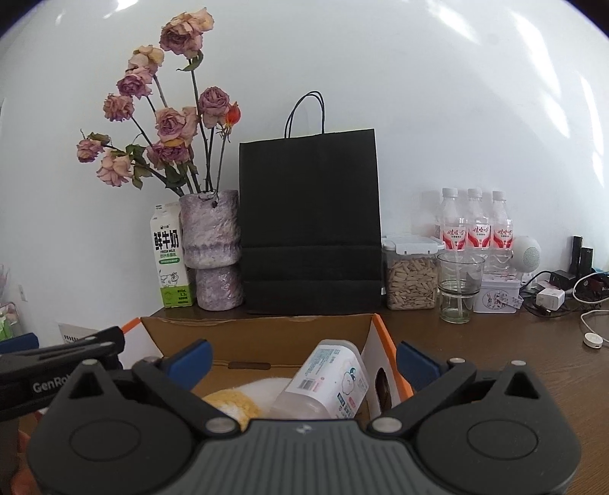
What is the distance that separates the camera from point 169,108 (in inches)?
14.99

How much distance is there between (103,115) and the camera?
0.600 m

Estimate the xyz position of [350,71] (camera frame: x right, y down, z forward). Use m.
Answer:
(0.099, -0.441, 0.496)

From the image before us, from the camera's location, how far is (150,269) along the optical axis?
705 millimetres

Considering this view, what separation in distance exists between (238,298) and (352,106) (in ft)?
1.566

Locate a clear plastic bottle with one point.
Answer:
(327, 385)

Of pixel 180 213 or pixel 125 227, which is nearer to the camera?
pixel 180 213

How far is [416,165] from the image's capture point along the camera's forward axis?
0.533 meters

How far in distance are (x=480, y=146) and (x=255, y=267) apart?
1.813 feet

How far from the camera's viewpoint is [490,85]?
443 millimetres

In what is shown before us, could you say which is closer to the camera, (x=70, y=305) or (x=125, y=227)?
(x=125, y=227)

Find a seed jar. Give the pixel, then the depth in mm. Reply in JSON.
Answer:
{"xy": [411, 274], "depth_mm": 488}

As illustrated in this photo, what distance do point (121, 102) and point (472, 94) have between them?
0.747 meters

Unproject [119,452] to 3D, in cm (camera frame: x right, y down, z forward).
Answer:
(-3.7, 3.6, 3.9)

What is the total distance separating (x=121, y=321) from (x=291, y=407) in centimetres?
83.3

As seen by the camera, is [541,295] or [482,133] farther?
[482,133]

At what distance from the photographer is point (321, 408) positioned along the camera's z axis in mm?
188

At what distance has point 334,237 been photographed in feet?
1.612

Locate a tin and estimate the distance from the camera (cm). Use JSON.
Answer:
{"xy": [497, 295], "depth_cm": 43.8}

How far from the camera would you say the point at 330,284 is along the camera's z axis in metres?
0.512

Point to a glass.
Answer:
(459, 286)
